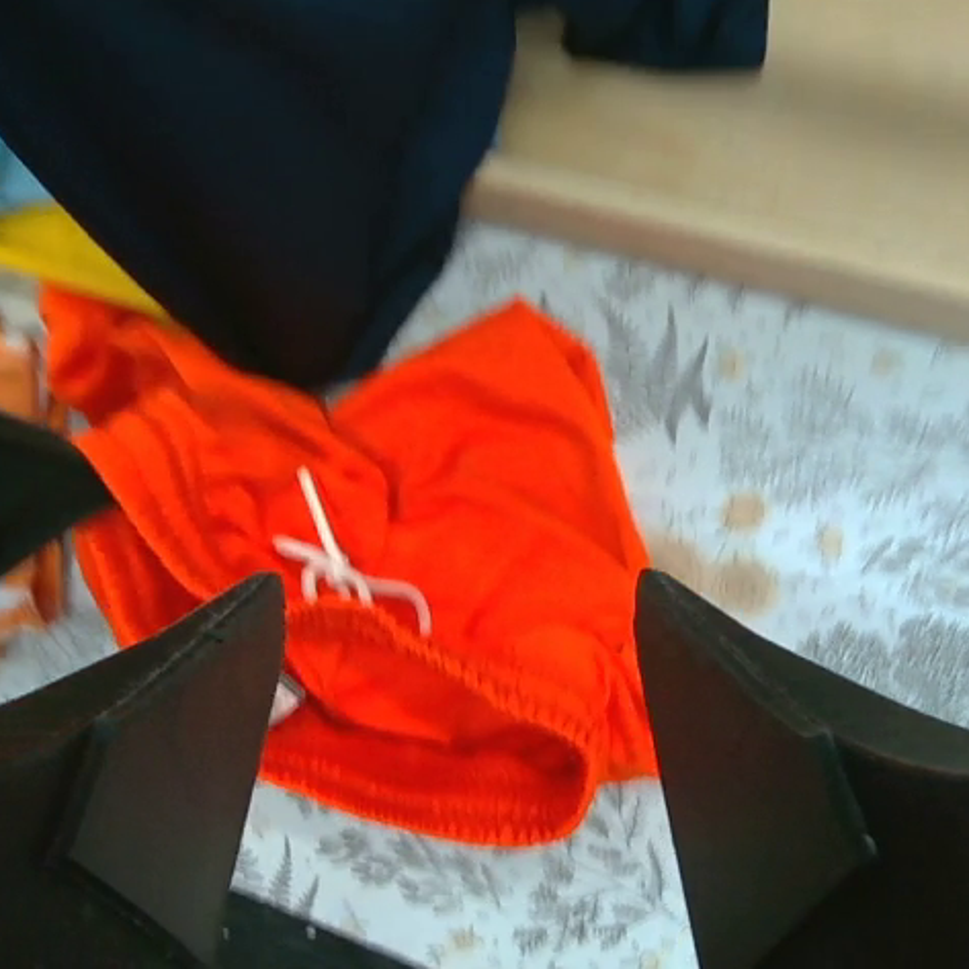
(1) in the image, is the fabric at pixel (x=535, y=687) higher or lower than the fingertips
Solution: Lower.
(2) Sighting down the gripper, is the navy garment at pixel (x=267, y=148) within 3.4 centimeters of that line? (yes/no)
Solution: No.
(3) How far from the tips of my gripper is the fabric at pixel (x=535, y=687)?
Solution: Roughly 22.5 centimeters.
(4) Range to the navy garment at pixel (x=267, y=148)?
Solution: Roughly 31.1 centimeters.
